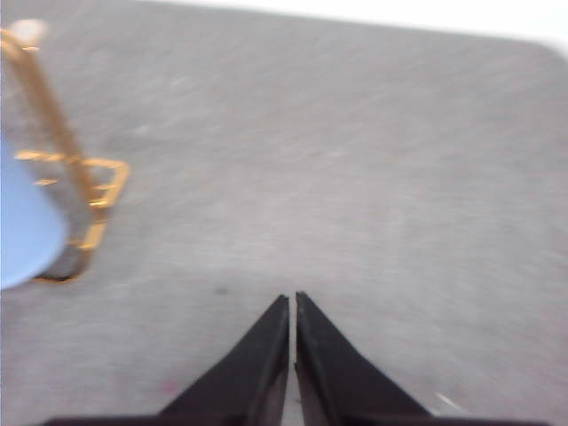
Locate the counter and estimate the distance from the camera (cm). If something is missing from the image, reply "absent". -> column 355, row 177, 41.2 cm
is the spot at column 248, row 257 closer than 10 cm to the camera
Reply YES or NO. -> NO
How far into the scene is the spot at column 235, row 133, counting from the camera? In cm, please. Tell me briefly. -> In camera coordinates, the spot at column 235, row 133 has a depth of 43.8 cm.
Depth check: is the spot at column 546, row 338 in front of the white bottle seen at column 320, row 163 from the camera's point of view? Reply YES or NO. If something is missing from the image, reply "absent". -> absent
